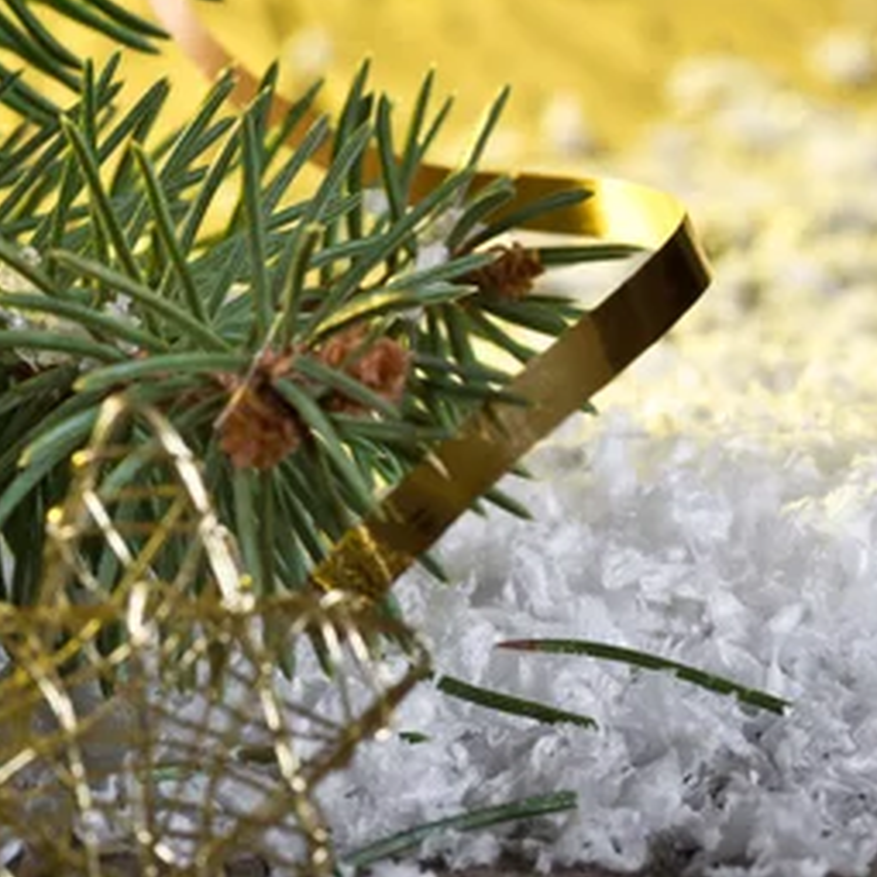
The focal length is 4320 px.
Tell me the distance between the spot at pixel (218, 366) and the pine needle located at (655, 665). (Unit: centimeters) 5.8cm
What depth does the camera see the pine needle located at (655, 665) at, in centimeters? 32.7cm
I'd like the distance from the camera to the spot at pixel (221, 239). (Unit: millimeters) 306mm
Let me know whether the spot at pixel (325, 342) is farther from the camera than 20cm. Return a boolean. true
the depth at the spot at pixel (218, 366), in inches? 11.1in
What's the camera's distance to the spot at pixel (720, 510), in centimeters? 35.0cm
